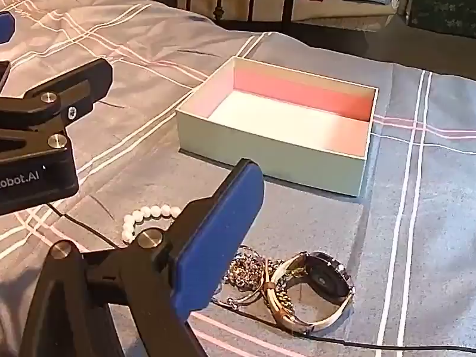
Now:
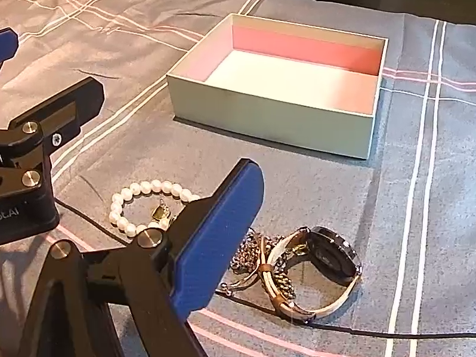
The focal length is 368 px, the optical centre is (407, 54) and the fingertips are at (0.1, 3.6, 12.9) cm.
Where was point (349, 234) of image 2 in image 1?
[342, 260]
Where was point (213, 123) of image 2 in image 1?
[217, 157]
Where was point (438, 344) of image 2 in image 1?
[421, 355]
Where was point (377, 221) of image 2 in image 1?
[366, 251]
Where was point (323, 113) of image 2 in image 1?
[318, 154]
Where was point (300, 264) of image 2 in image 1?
[298, 285]
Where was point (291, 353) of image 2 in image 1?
out of view
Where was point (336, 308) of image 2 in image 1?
[330, 322]
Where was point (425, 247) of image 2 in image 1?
[409, 274]
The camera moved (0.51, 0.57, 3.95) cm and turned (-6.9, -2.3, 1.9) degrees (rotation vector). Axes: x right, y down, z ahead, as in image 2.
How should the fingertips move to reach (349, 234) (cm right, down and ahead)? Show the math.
Same point in image 1: (342, 260)
Lens distortion: too large to triangulate
Depth by eye: about 24.2 cm
Right of the camera: about -4.2 cm
Down from the camera: about 13.1 cm
From the fingertips = (right, down, depth) - fingertips = (-4.2, 13.1, 24.2) - (0.1, 3.6, 12.9) = (-4.3, 9.5, 11.3) cm
Would closing now pinch that exact spot? no
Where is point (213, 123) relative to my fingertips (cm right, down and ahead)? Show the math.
Same point in image 1: (217, 157)
Lens distortion: too large to triangulate
Depth by eye: about 30.6 cm
Right of the camera: about -18.1 cm
Down from the camera: about 6.4 cm
From the fingertips = (right, down, depth) - fingertips = (-18.1, 6.4, 30.6) - (0.1, 3.6, 12.9) = (-18.2, 2.8, 17.7) cm
Would closing now pinch that exact spot? no
